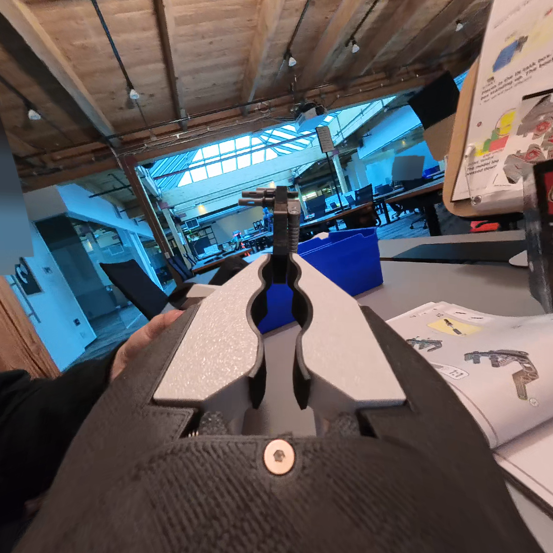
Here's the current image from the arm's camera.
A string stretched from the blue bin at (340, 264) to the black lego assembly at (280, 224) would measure 31 cm.
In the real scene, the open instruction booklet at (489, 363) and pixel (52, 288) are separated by 546 cm, point to point.
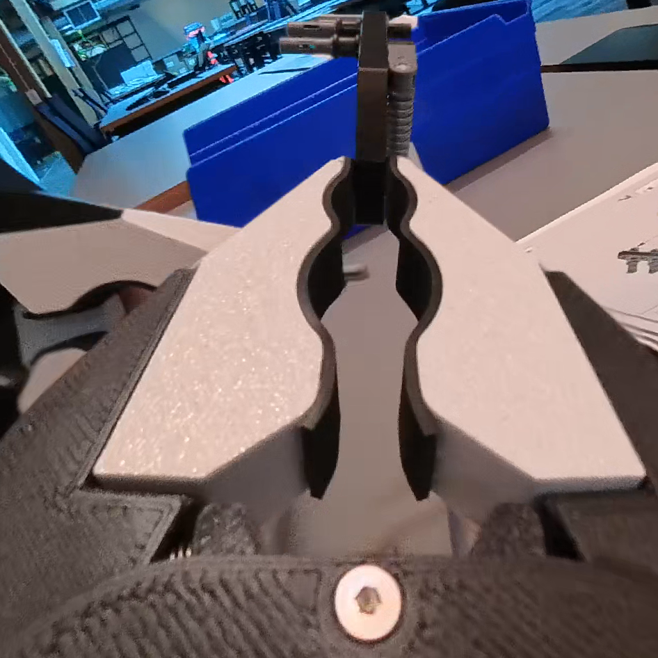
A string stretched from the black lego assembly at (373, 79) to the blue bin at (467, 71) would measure 28 cm.
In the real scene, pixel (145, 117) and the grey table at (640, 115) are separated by 304 cm, point to point.
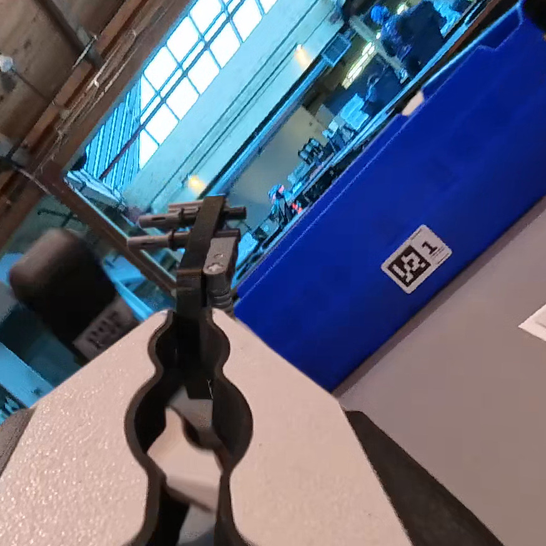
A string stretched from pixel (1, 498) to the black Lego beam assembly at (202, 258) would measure 10 cm.
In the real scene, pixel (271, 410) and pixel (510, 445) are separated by 15 cm, point to point.
